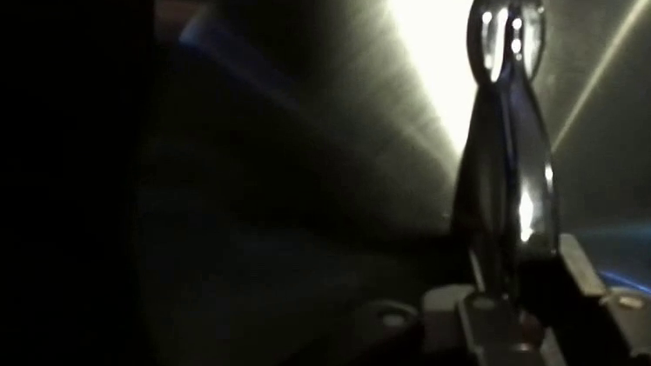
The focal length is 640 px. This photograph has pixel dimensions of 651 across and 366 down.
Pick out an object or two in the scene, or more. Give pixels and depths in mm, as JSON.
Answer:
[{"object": "shiny handle", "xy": [511, 128], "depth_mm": 153}]

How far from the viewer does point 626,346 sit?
10.3cm

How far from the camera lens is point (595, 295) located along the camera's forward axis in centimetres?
12.6

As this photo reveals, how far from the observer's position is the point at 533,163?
0.15 metres

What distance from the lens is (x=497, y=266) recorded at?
5.72 inches

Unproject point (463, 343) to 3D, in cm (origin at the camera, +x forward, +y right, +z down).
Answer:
(11.8, 2.6, 3.1)

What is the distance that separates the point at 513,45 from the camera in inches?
6.17

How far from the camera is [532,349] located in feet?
0.33

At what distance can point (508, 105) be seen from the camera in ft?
0.51

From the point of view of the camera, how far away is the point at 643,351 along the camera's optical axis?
0.10m

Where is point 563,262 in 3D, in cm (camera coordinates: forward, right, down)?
(14.5, 5.6, 1.9)
